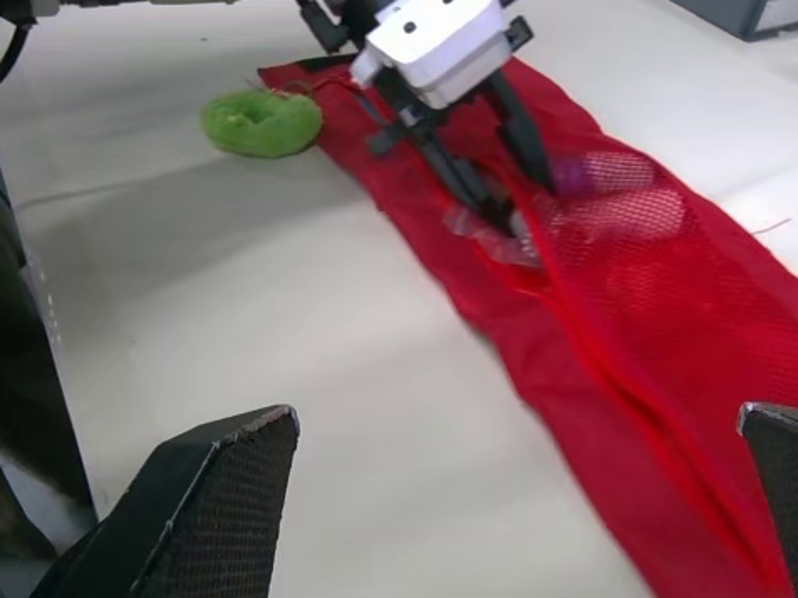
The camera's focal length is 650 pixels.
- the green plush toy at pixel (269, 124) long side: 0.07 meters
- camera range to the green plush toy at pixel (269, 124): 0.39 meters
